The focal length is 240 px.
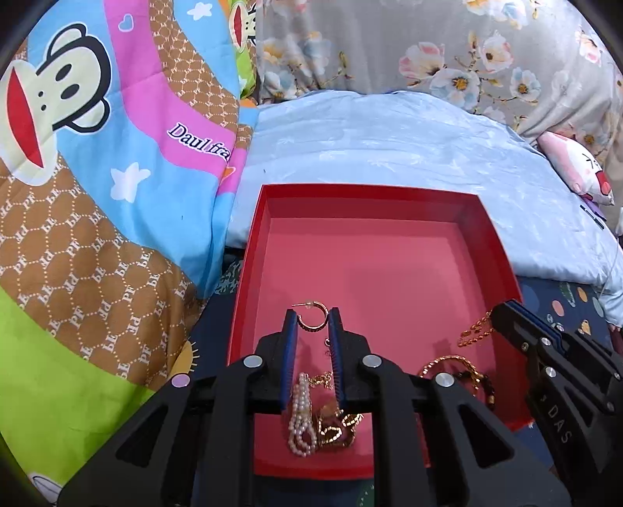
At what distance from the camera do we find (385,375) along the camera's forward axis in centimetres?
6.6

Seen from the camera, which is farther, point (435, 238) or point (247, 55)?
point (247, 55)

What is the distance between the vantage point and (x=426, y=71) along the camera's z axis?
0.637 m

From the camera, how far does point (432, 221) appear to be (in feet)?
0.838

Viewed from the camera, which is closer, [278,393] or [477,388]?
[278,393]

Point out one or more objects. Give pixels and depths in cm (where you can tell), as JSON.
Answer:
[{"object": "gold hoop earring", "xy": [312, 316]}, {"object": "red tray", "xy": [249, 273], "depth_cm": 18.6}]

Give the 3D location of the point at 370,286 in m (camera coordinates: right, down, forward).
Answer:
(0.054, 0.031, 0.215)

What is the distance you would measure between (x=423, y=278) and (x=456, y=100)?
0.931m

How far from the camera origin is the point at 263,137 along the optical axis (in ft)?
1.504

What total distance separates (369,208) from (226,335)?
0.639 feet

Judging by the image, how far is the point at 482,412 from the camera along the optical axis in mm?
42

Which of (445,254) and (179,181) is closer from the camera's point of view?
(445,254)

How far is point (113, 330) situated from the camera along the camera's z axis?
15.1 cm

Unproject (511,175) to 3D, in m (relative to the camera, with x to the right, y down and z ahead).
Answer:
(0.494, -0.191, 0.415)

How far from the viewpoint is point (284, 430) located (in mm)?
146

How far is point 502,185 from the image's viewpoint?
1.190 feet

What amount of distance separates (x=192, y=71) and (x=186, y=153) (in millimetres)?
215

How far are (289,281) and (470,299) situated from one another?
0.604 ft
